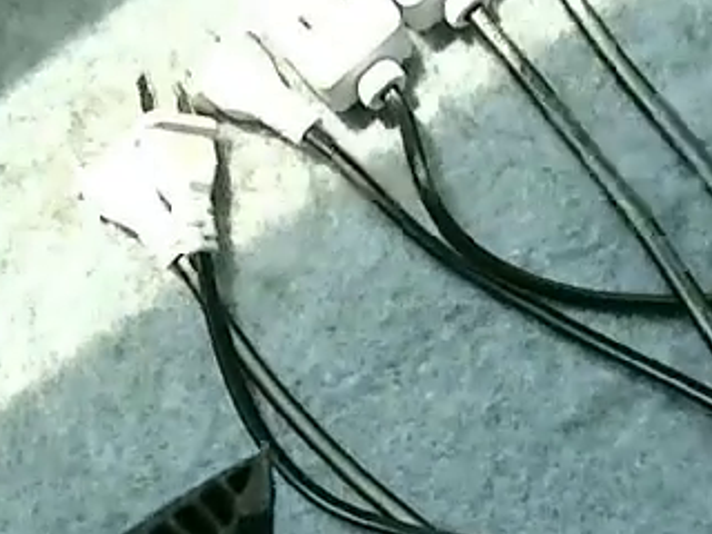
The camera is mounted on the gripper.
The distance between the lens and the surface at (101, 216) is 28.0 cm.
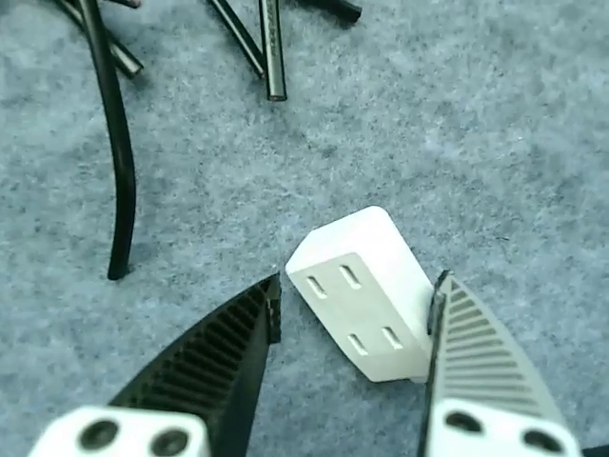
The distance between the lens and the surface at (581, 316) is 15.3 cm.
